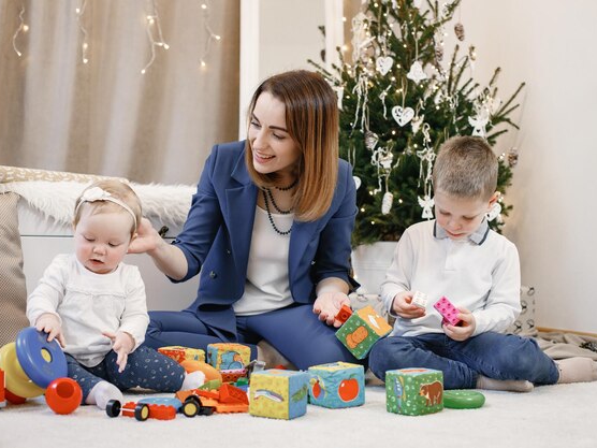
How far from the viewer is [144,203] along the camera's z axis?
253 centimetres

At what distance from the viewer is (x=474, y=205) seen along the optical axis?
75.6 inches

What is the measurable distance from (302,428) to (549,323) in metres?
2.14

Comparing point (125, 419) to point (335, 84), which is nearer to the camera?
point (125, 419)

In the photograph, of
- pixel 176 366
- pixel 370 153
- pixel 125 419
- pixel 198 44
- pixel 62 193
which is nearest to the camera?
pixel 125 419

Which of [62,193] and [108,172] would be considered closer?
[62,193]

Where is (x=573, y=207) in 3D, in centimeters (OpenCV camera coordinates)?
(115, -7, 319)

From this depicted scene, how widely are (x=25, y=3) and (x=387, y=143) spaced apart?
160cm

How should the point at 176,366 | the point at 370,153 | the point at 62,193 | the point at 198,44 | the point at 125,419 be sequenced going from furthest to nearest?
the point at 198,44, the point at 370,153, the point at 62,193, the point at 176,366, the point at 125,419

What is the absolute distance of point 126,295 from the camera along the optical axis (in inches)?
68.3

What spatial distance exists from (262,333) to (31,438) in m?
0.94

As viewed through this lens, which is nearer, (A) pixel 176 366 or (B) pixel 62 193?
(A) pixel 176 366

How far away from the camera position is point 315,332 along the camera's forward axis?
201cm

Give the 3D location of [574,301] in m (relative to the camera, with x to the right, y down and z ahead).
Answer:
(1.14, 0.32, 3.15)

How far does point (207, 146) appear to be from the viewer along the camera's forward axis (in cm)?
368

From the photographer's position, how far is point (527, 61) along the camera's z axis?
3.47m

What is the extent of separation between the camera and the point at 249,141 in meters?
2.04

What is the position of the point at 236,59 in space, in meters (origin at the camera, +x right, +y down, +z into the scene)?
(-0.30, -0.80, 3.76)

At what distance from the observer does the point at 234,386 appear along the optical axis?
1753 mm

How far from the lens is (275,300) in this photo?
2161 mm

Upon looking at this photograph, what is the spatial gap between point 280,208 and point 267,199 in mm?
45

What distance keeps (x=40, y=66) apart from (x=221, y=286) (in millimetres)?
1610

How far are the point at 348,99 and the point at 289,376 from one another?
1.85 meters
